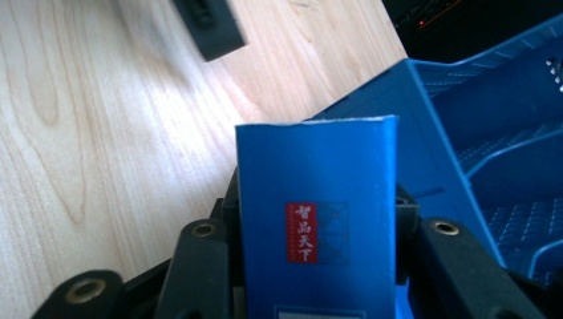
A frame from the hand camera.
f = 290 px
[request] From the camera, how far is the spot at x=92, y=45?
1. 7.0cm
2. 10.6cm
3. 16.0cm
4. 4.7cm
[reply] 3
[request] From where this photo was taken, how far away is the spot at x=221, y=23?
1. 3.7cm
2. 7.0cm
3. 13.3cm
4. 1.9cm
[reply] 3
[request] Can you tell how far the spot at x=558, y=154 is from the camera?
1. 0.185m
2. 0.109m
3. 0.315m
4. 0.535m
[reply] 3
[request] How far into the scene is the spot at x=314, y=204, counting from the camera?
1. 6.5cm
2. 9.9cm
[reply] 1
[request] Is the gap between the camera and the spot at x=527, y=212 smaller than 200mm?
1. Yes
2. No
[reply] 2
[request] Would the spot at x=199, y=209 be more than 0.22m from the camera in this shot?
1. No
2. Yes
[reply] 1
